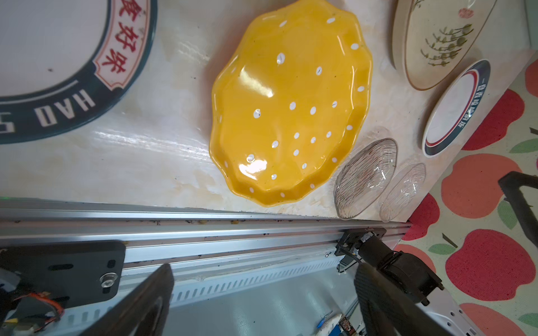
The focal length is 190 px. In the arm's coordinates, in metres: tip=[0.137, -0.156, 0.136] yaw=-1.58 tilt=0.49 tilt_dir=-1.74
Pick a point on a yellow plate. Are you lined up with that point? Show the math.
Yellow plate: at (290, 97)
Spot straight below the gripper: (204, 157)
Offset right in the picture ≈ 0.095 m
Offset up in the picture ≈ 0.047 m
Picture right, in the arm's axes = (cos(yaw), sin(yaw)) = (cos(-1.58), sin(-1.58)) = (-0.009, -1.000)
Picture up, in the arm's axes = (-sin(yaw), cos(yaw)) = (1.000, -0.009)
Move = offset right × picture right + offset up × picture up = 0.095 × (-0.009, -1.000) + 0.047 × (1.000, -0.009) = (0.046, -0.095) m
Target = tip + move = (0.137, -0.156) + (0.046, -0.095) = (0.183, -0.251) m
Length of the move = √(0.046² + (-0.095)²) = 0.106 m
Lined up (within 0.02 m)? 0.106 ≥ 0.02, so no
